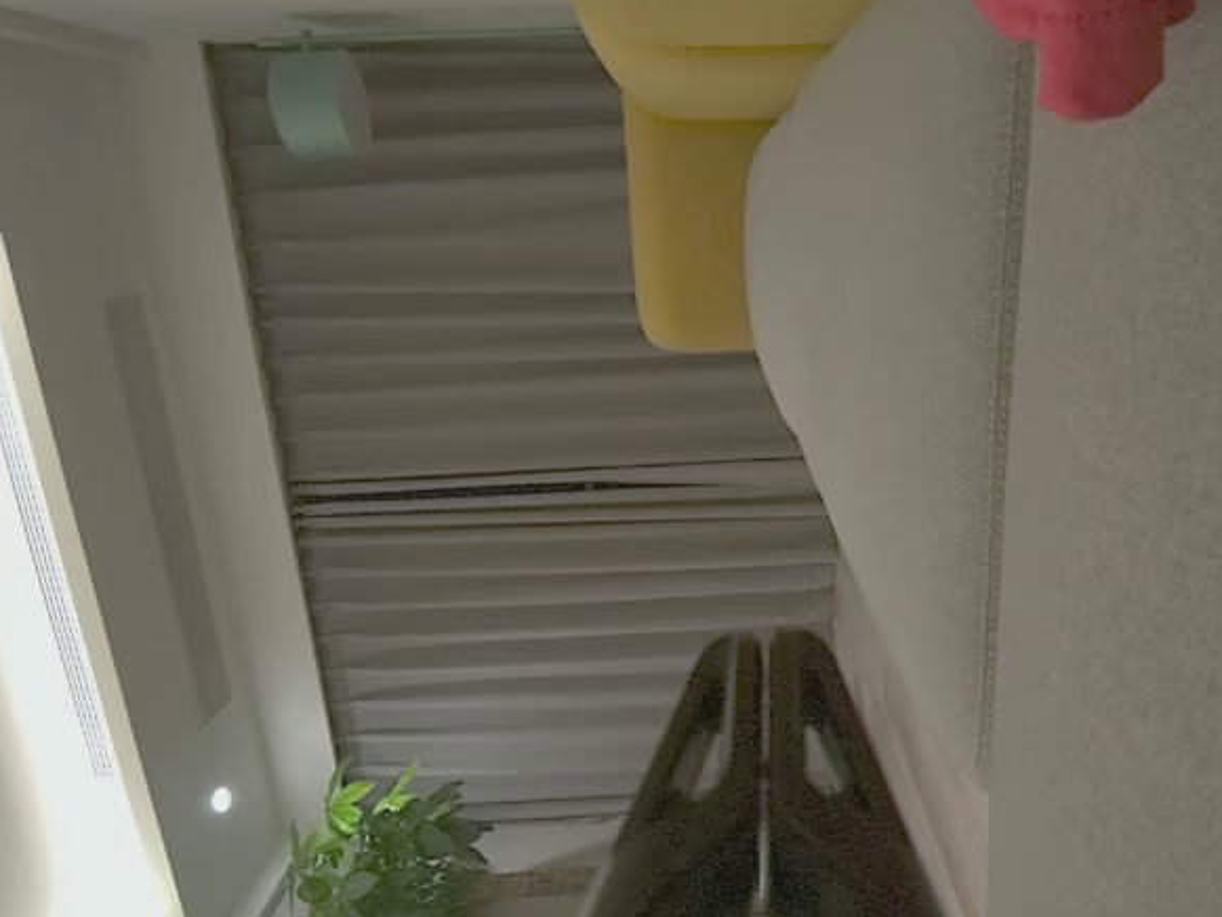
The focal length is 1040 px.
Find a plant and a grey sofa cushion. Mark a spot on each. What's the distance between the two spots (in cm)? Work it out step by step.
Plant: at (383, 869), depth: about 342.7 cm
Grey sofa cushion: at (888, 169), depth: about 67.6 cm
Offset in the image plane: about 180.1 cm
Depth offset = 342.7 - 67.6 = 275.1 cm
Total distance = sqrt(offset in the image plane^2 + depth offset^2) = sqrt(180.1^2 + 275.1^2) = 328.8 cm
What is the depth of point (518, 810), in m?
4.39
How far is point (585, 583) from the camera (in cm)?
404.7
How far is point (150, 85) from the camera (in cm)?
333.6
